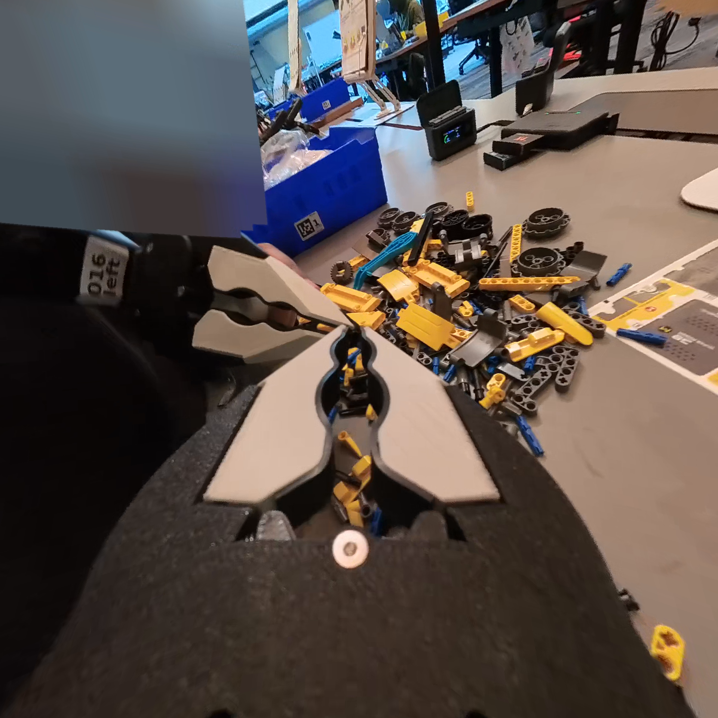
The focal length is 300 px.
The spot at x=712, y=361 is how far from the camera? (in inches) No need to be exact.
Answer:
7 inches.
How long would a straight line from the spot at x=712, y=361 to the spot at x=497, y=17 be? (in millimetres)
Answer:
2920 millimetres.
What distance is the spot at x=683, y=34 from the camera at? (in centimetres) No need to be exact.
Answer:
232 centimetres.
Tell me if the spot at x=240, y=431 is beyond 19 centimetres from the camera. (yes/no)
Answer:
No.
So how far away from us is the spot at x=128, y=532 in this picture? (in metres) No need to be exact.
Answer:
0.06 metres.
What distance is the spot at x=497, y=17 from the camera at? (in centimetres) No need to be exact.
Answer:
195 centimetres.
